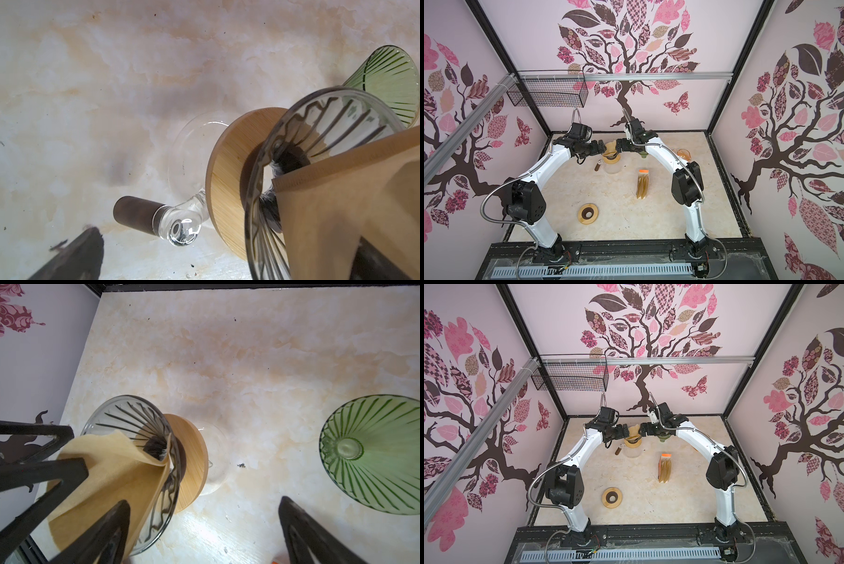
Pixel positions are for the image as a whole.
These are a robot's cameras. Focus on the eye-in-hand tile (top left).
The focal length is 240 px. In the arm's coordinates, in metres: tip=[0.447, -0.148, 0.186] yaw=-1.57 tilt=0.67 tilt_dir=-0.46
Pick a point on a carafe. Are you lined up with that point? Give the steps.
Carafe: at (189, 143)
Where the gripper would land, going straight down: (159, 177)
Offset right in the picture ≈ 0.032 m
Offset up in the picture ≈ 0.034 m
Picture right, in the arm's axes = (cos(yaw), sin(yaw)) = (cos(-1.57), sin(-1.57)) = (0.001, -1.000)
Picture up, in the arm's axes = (-sin(yaw), cos(yaw)) = (1.000, 0.001)
Move = offset right × picture right + offset up × picture up = 0.032 × (0.001, -1.000) + 0.034 × (1.000, 0.001) = (0.034, -0.032) m
Target = tip + move = (0.447, -0.148) + (0.034, -0.032) = (0.481, -0.180) m
Length of the move = √(0.034² + (-0.032)²) = 0.047 m
Lined up (within 0.02 m)? 0.047 ≥ 0.02, so no
